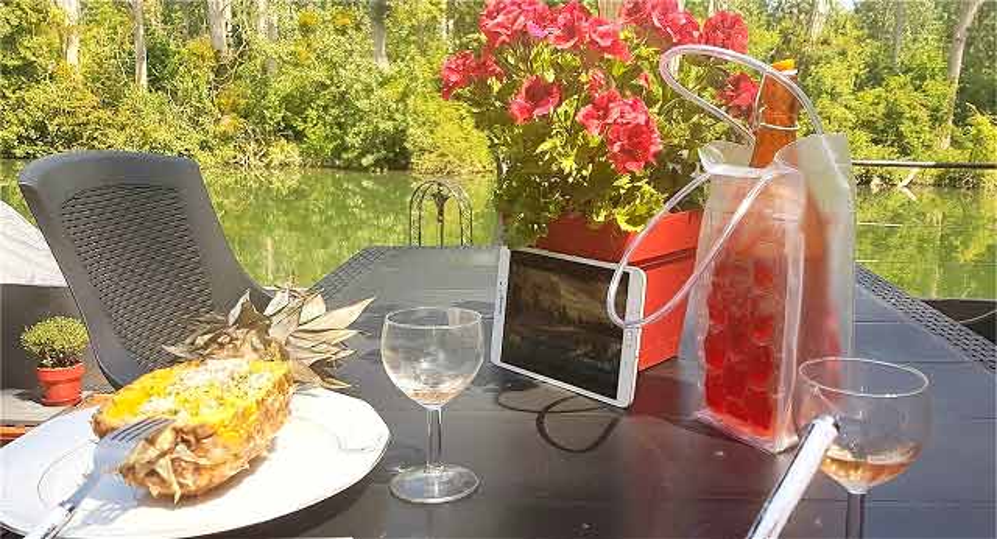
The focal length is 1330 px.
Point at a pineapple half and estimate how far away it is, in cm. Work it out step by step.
Position in the image: (228, 390)
Edge pixels: (122, 474), (371, 299)
Size in pixels = √((371 - 122)² + (474 - 299)²) = 304 px
Actual size ≈ 23.5 cm
Depth = focal length × actual size / size in pixels = 1330 × 23.5 / 304 = 102.8 cm
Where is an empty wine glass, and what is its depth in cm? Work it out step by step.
Position in the image: (432, 383)
Edge pixels: (432, 307), (433, 502)
Size in pixels = √((433 - 432)² + (502 - 307)²) = 195 px
Actual size ≈ 15.1 cm
Depth = focal length × actual size / size in pixels = 1330 × 15.1 / 195 = 103.0 cm
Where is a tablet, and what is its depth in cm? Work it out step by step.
Position in the image: (567, 323)
Edge pixels: (499, 264), (634, 382)
Size in pixels = √((634 - 499)² + (382 - 264)²) = 179 px
Actual size ≈ 16.8 cm
Depth = focal length × actual size / size in pixels = 1330 × 16.8 / 179 = 124.8 cm
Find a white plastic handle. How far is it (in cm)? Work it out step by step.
Position in the image: (703, 176)
Edge pixels: (637, 326), (753, 58)
Size in pixels = √((753 - 637)² + (326 - 58)²) = 292 px
Actual size ≈ 24.3 cm
Depth = focal length × actual size / size in pixels = 1330 × 24.3 / 292 = 110.7 cm
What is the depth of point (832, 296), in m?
1.080
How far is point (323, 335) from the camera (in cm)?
121.7
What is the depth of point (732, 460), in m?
1.064
